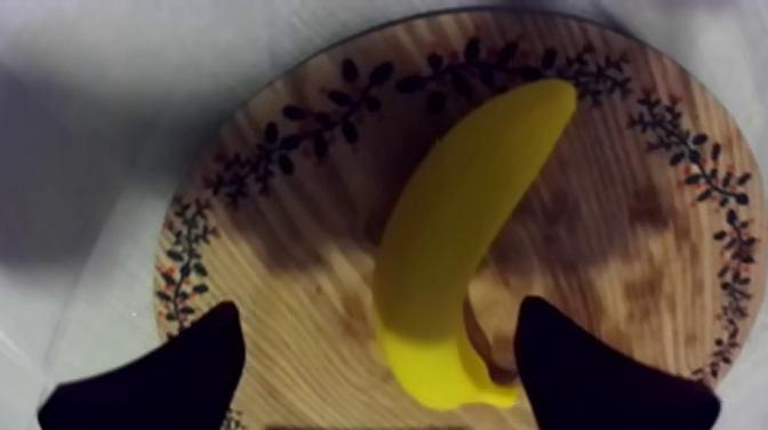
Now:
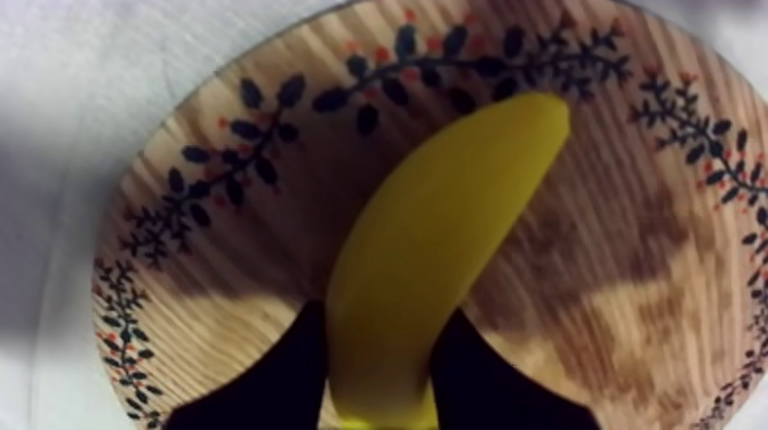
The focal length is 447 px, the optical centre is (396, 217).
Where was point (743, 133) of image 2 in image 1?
[717, 146]
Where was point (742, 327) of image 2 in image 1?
[712, 315]
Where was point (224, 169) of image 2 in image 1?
[315, 127]
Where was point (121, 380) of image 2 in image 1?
[168, 314]
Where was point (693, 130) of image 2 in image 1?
[676, 139]
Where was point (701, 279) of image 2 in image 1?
[678, 265]
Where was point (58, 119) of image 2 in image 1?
[159, 70]
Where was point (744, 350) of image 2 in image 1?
[714, 337]
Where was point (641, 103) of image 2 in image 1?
[637, 114]
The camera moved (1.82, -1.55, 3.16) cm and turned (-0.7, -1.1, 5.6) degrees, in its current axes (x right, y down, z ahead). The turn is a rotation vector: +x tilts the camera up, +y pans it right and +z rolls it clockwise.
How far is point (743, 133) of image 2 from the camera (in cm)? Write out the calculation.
In image 1: (717, 146)
Lens distortion: too large to triangulate
Depth by eye: about 9.9 cm
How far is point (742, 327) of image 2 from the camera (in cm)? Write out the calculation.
In image 1: (712, 315)
Lens distortion: too large to triangulate
Depth by eye: about 13.9 cm
